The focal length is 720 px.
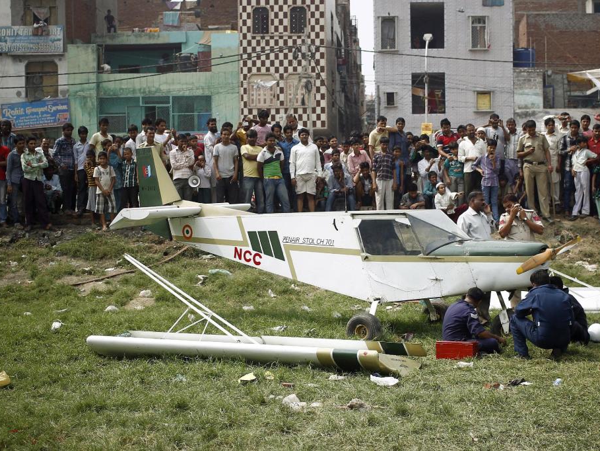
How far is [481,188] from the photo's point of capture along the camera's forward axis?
15.0 meters

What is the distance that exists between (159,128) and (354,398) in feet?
34.4

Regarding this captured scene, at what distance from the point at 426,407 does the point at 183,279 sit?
7.45 metres

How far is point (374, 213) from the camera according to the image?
9644 mm

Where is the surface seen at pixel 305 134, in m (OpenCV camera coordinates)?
(0.12, -1.85, 14.75)

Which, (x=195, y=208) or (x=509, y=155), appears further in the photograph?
(x=509, y=155)

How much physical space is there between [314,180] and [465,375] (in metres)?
8.03

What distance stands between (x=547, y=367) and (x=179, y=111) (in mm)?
27041

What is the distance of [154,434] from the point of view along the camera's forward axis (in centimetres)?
615

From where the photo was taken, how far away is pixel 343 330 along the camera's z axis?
9771mm

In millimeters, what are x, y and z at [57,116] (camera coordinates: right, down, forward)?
(-10877, -4905, 32451)

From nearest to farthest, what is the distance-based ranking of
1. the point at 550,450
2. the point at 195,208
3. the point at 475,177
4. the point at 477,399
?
the point at 550,450, the point at 477,399, the point at 195,208, the point at 475,177

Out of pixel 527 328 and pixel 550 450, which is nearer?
pixel 550 450

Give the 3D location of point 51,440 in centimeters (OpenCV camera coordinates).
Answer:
(-211, 182, 613)

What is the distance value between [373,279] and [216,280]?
4.39m

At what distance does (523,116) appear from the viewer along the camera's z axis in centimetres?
3393

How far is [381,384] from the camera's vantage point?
7.28m

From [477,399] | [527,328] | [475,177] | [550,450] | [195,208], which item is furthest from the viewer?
[475,177]

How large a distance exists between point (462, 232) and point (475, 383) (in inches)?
113

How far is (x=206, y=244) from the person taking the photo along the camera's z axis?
10959mm

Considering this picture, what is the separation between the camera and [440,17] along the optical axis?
34910mm

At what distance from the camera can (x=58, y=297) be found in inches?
492

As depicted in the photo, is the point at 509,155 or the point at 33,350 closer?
the point at 33,350
